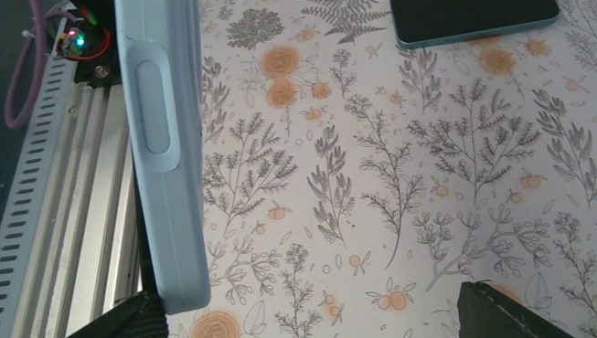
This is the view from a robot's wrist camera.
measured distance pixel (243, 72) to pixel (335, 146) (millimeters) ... 130
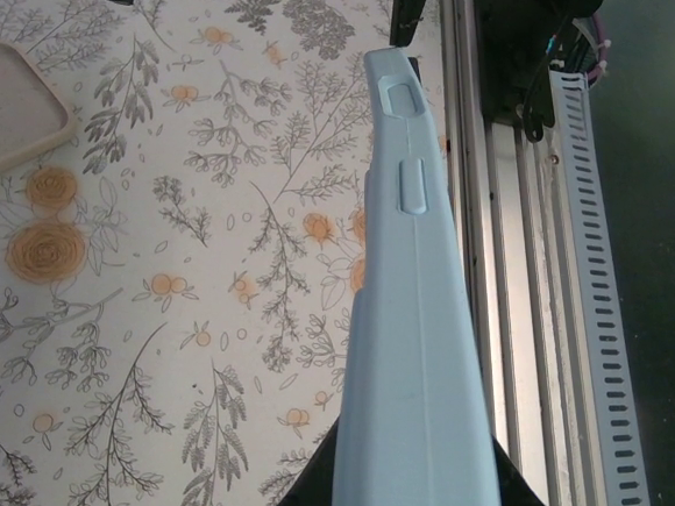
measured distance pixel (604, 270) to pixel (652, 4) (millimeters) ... 361
